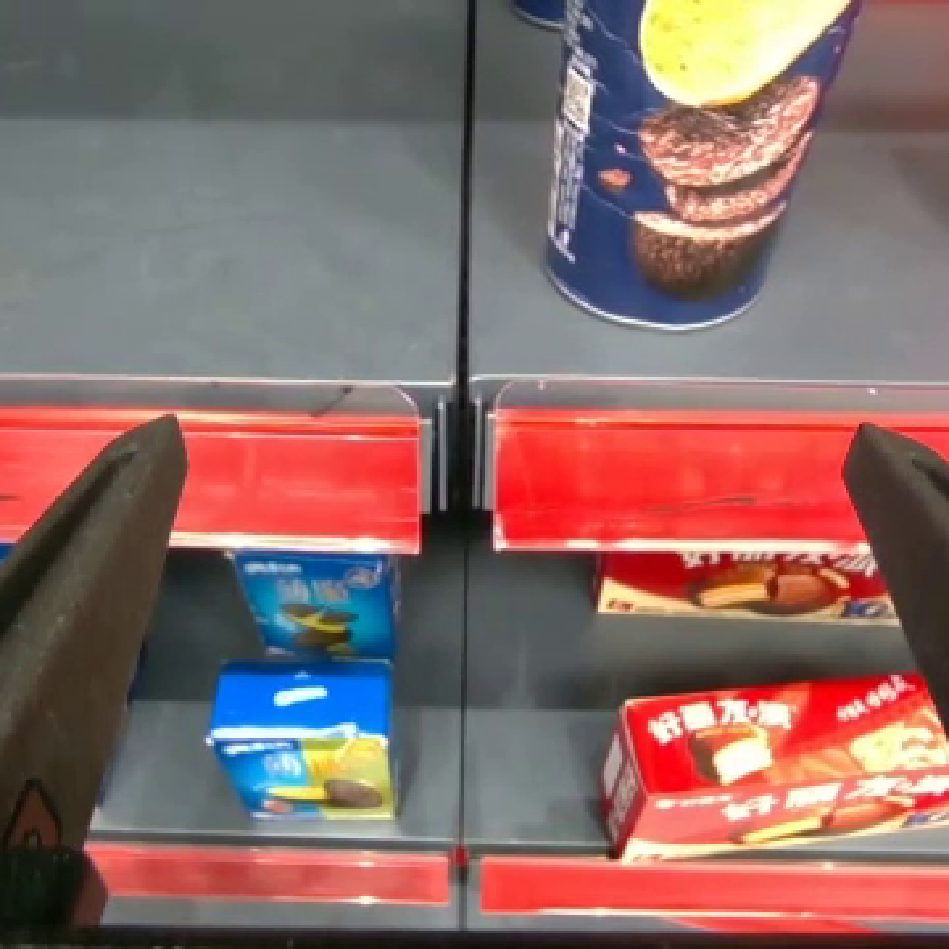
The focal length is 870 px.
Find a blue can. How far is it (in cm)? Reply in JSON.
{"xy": [694, 83], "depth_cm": 19.2}
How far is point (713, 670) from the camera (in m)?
0.59
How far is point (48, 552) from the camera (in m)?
0.09
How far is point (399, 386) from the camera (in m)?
0.23
